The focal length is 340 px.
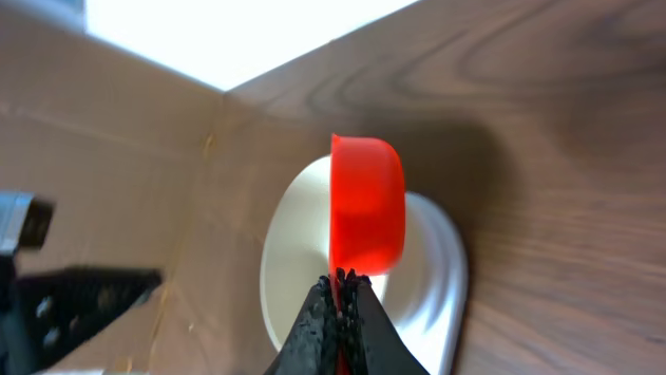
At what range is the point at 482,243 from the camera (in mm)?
275

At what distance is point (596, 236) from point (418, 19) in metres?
0.302

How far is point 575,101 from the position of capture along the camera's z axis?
24.6 centimetres

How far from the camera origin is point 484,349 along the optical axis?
0.835 feet

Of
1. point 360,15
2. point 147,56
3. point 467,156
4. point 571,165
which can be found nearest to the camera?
point 571,165

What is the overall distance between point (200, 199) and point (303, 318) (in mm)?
915

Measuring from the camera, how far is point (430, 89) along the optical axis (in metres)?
0.362

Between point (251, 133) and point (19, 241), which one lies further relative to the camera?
point (251, 133)

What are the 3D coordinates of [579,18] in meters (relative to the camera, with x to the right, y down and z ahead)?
(0.188, -0.128, 0.258)

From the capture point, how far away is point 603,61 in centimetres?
23.9

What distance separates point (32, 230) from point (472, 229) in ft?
1.144

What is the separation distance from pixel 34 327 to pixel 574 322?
351 mm

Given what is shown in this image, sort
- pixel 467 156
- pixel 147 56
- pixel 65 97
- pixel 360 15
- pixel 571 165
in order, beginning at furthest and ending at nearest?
pixel 147 56 > pixel 65 97 > pixel 360 15 > pixel 467 156 > pixel 571 165

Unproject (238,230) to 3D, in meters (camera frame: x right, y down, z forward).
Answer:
(-0.186, 0.085, 0.670)

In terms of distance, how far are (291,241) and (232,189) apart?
17.28 inches

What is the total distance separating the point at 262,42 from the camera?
63.0cm

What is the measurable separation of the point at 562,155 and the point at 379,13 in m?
0.315

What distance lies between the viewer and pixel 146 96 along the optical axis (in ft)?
2.891

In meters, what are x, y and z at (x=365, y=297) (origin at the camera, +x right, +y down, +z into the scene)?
(0.007, 0.025, 0.078)

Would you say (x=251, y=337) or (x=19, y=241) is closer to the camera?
(x=19, y=241)

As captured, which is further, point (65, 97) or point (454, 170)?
point (65, 97)

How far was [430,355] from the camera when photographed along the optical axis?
0.865 feet

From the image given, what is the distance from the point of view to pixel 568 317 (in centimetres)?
21.9
